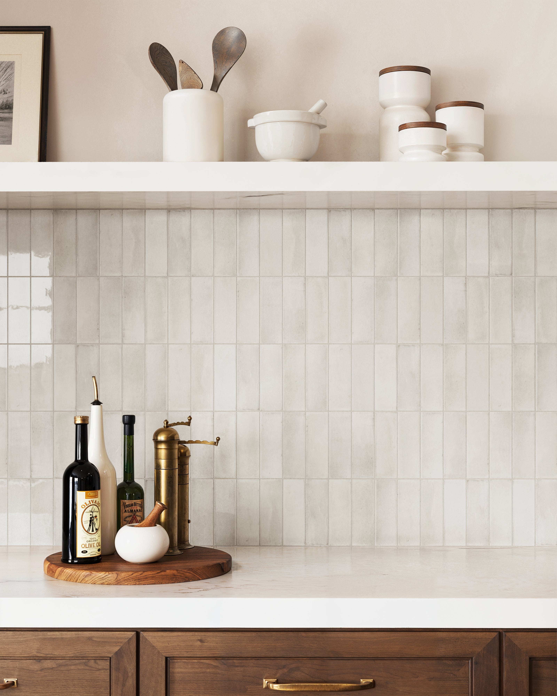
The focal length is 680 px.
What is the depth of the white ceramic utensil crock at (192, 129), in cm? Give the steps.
Opposite edges: (192, 89), (192, 161)
True span ≈ 17.2 cm
Span in the image = 161 - 89 = 72 px
Depth = focal length * true span / span in the image = 680 * 17.2 / 72 = 162.4 cm
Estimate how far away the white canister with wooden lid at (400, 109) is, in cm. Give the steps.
Opposite edges: (397, 65), (397, 161)
True span ≈ 23.9 cm
Span in the image = 161 - 65 = 96 px
Depth = focal length * true span / span in the image = 680 * 23.9 / 96 = 169.3 cm
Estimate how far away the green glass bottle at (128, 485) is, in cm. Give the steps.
Opposite edges: (130, 414), (130, 523)
True span ≈ 26.3 cm
Span in the image = 523 - 414 = 109 px
Depth = focal length * true span / span in the image = 680 * 26.3 / 109 = 164.1 cm
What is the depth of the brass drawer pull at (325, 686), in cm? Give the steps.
Opposite edges: (263, 684), (374, 684)
True span ≈ 21.9 cm
Span in the image = 374 - 263 = 111 px
Depth = focal length * true span / span in the image = 680 * 21.9 / 111 = 134.2 cm
